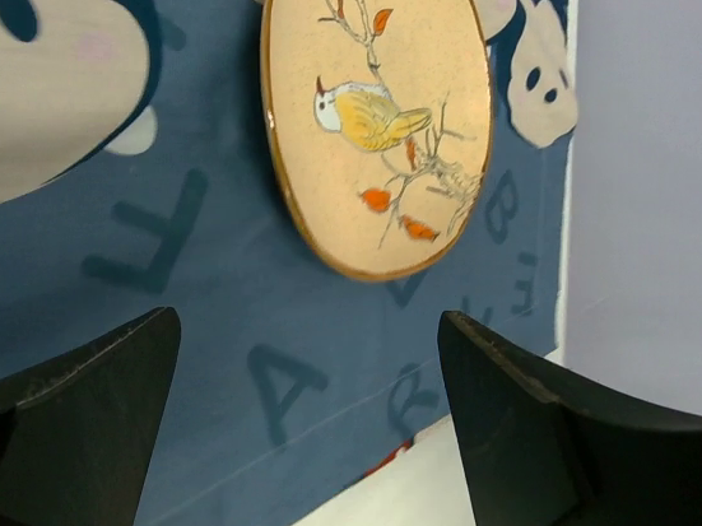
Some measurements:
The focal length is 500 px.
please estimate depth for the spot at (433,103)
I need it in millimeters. It's roughly 320 mm from the lens.
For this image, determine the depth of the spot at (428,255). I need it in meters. Estimated at 0.310 m.
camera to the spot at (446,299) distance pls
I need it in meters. 0.371 m from the camera.
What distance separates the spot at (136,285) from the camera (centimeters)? Maybe 19.8 cm.
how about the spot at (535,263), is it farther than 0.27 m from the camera Yes
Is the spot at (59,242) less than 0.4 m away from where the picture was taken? Yes
